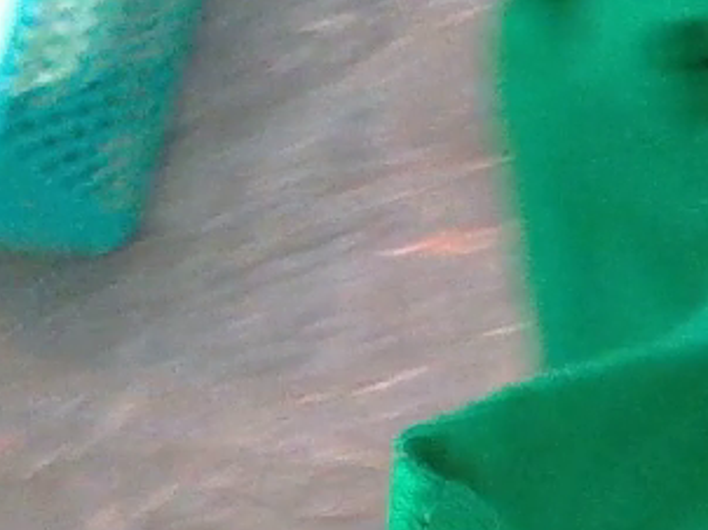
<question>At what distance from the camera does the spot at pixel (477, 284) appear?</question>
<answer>0.326 m</answer>
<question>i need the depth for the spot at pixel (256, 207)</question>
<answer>0.396 m</answer>
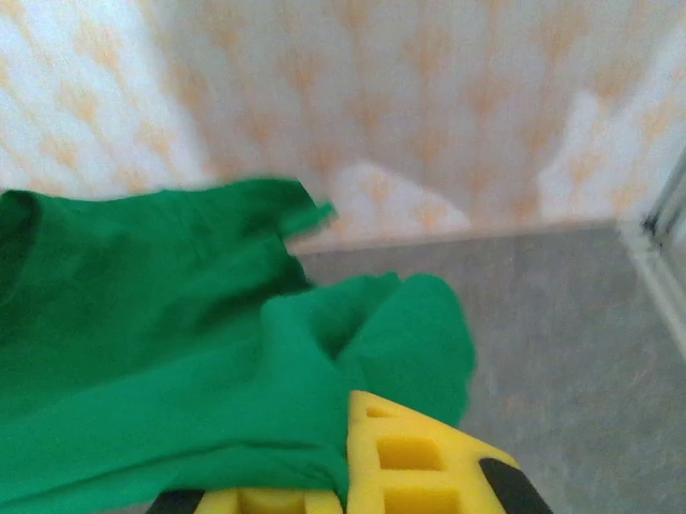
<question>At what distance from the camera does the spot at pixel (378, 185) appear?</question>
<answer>0.604 m</answer>
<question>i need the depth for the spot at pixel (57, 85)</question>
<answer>0.500 m</answer>
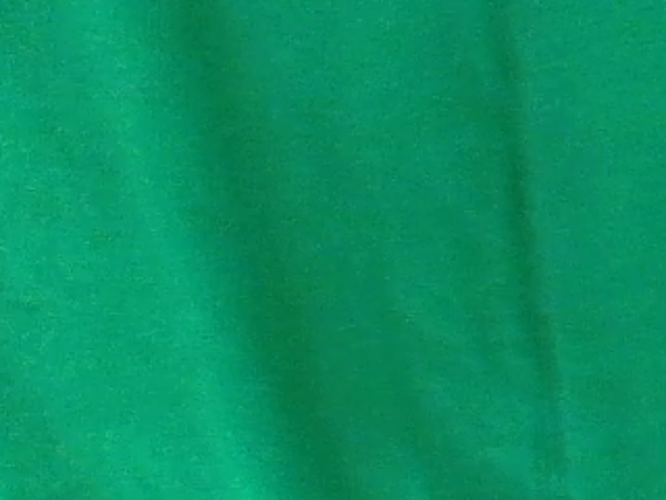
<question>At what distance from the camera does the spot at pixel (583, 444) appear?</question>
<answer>0.108 m</answer>
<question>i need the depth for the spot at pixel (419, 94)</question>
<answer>0.108 m</answer>
